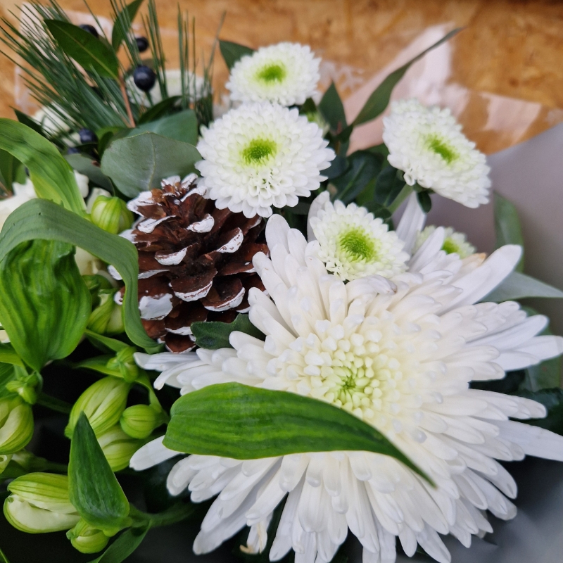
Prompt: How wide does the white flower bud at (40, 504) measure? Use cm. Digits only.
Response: 1.7

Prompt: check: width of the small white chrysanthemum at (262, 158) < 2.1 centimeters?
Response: No.

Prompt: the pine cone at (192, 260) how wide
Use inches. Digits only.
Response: 2.2

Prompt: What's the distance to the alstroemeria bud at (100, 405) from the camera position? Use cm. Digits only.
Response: 19.1

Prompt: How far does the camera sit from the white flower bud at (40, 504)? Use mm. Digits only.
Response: 178

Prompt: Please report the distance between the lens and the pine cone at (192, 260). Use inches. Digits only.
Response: 8.3

